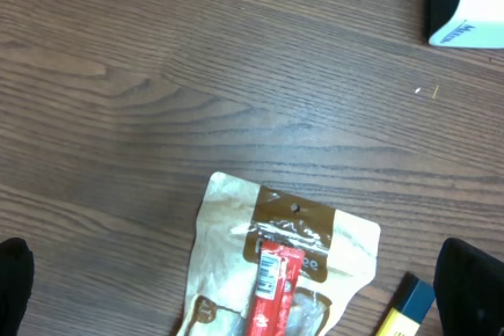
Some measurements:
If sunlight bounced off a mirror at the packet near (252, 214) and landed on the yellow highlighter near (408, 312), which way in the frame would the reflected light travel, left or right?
right
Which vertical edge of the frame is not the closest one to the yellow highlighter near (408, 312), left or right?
left
